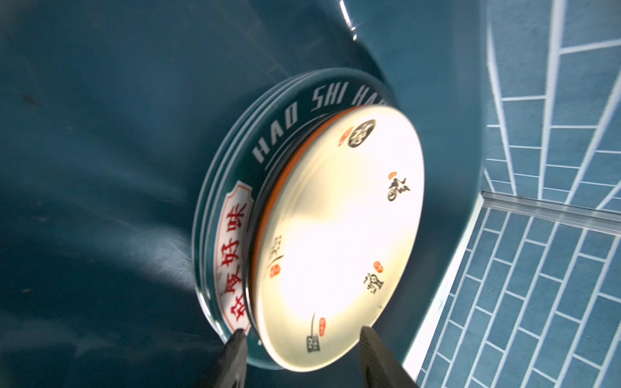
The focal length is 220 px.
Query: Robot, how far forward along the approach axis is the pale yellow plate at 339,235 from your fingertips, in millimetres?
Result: 56mm
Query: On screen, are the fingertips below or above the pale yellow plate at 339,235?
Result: below
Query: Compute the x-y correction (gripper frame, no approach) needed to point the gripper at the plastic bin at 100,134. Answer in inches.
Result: 3.1in left / 2.9in up
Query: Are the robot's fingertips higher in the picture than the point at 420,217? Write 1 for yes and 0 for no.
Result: 0
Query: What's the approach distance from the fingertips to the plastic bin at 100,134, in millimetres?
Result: 23mm
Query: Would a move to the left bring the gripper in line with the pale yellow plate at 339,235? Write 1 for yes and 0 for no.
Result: 0
